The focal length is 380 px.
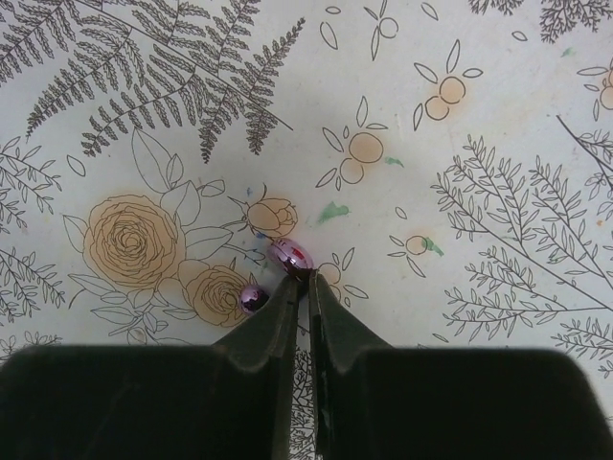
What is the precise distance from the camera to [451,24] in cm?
13.0

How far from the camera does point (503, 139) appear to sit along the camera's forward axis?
13.9cm

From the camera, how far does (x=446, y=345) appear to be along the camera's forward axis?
15.9 centimetres

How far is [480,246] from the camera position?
149mm

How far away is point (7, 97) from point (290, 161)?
0.350 ft

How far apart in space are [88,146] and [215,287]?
7.2 cm

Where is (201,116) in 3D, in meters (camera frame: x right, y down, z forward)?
(-0.039, -0.043, 0.138)

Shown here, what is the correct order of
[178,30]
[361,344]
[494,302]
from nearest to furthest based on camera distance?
[361,344] → [178,30] → [494,302]

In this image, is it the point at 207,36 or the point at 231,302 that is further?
the point at 231,302

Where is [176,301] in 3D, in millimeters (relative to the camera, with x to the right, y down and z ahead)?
(-54, 28, 155)

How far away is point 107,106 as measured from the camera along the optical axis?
0.450ft

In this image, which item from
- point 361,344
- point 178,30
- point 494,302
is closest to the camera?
point 361,344

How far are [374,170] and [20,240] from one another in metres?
0.14

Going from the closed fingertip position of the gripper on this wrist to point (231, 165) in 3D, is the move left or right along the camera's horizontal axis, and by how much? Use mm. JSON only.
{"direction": "left", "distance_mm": 27}

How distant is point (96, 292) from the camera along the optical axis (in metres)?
0.15

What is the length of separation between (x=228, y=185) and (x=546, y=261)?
130mm

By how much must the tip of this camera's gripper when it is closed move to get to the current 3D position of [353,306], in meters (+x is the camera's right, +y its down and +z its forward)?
(0.021, 0.011, 0.006)

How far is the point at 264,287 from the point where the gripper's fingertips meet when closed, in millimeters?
16

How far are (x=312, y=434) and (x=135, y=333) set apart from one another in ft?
0.30

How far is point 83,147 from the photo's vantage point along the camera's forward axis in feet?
0.46

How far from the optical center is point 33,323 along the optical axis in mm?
158

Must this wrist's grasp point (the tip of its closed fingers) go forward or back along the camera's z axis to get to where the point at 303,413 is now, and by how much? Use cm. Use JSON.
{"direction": "forward", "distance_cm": 1.9}

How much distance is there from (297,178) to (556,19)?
106 millimetres

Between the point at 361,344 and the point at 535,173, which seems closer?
the point at 361,344

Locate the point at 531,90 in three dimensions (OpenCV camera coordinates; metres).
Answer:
(0.081, -0.052, 0.135)

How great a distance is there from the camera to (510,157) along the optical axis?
0.460 ft
